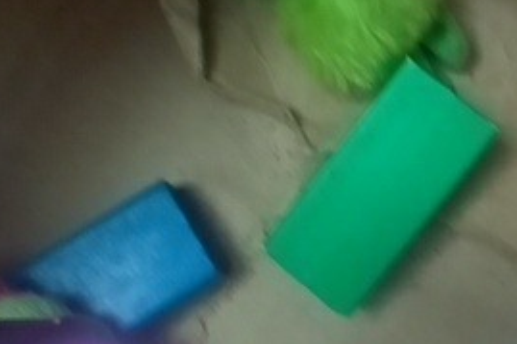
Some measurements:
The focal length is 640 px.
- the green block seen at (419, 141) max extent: 64 mm
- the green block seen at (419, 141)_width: 30 mm
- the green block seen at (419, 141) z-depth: 166 mm
